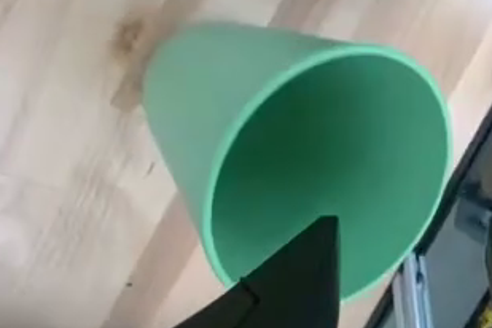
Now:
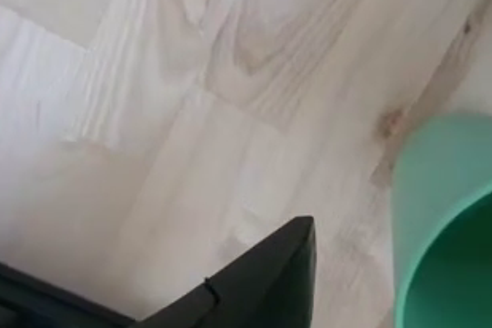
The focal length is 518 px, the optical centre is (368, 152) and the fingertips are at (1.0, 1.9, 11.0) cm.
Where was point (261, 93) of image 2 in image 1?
out of view
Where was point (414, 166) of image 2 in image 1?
[177, 76]
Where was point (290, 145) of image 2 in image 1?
out of view
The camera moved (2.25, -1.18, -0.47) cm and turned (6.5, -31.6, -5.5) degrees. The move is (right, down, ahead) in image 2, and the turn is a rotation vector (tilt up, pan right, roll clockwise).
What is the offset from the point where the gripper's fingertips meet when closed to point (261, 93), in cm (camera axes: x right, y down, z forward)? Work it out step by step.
In image 1: out of view, so can't triangulate
Depth by eye ≈ 23.8 cm
Right of the camera = (x - centre x) × depth / focal length = (261 - 368) × 23.8 / 518 = -4.9 cm
Down from the camera = (y - centre y) × depth / focal length = (93 - 152) × 23.8 / 518 = -2.7 cm
Offset = (right, down, depth) - fingertips = (-4.9, -2.7, 23.8) - (1.0, 1.9, 11.0) = (-5.9, -4.6, 12.8) cm
Between the fingers? no
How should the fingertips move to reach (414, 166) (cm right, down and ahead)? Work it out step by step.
In image 1: (177, 76)
Lens distortion: small
With the camera's turn undone = (177, 76) rotated by (-6.5, 31.6, 5.5) degrees = (477, 135)
Parallax in x = 477 - 414 = 63 px
Pixels from centre = 477 - 368 = 109 px
Depth = (focal length × move right - pixels from centre × move ahead) / parallax = (518 × 2.25 - 109 × (-0.47)) / 63 = (1165.5 - (-51.23)) / 63 = 1216.73 / 63 = 19.3 cm
Right of the camera = (x - centre x) × depth / focal length = (414 - 368) × 19.3 / 518 = 1.7 cm
Down from the camera = (y - centre y) × depth / focal length = (166 - 152) × 19.3 / 518 = 0.5 cm
Offset = (right, down, depth) - fingertips = (1.7, 0.5, 19.3) - (1.0, 1.9, 11.0) = (0.7, -1.4, 8.3) cm
Between the fingers? no
